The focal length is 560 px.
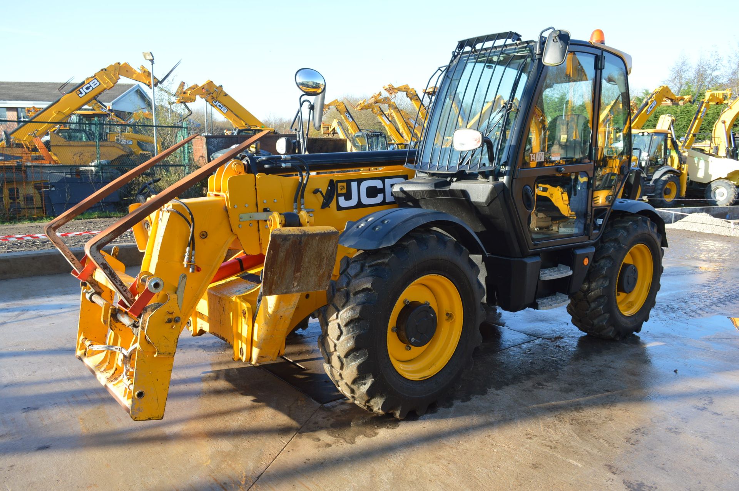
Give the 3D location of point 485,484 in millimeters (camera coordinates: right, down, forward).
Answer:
(584, 1199, 2824)

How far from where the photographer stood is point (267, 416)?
139 inches

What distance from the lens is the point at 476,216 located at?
13.6ft

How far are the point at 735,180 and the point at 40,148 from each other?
69.2ft

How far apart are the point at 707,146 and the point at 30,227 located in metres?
20.0

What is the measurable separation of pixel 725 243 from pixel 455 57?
8502 millimetres

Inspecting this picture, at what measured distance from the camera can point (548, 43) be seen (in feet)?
12.0

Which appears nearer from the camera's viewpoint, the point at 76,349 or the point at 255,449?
the point at 255,449

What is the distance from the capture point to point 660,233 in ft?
17.4

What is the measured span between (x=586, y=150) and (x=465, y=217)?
3.88 ft

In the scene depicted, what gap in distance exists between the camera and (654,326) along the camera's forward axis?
18.0 ft

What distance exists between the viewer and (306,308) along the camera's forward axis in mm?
3717

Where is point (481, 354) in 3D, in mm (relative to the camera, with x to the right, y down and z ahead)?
(923, 902, 4648)

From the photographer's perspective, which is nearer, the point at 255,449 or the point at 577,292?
the point at 255,449

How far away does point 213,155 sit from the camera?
12211 millimetres

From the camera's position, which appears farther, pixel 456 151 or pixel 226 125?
pixel 226 125

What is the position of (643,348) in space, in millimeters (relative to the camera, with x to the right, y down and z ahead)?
(2365, 886, 4855)

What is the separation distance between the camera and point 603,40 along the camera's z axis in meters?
4.52

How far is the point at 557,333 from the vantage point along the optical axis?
5.29 m

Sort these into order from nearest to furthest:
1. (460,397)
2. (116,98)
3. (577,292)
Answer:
1. (460,397)
2. (577,292)
3. (116,98)

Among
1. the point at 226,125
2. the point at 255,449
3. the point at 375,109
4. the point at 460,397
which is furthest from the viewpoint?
the point at 226,125

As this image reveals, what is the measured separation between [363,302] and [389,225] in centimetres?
50

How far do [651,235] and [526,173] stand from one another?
5.93ft
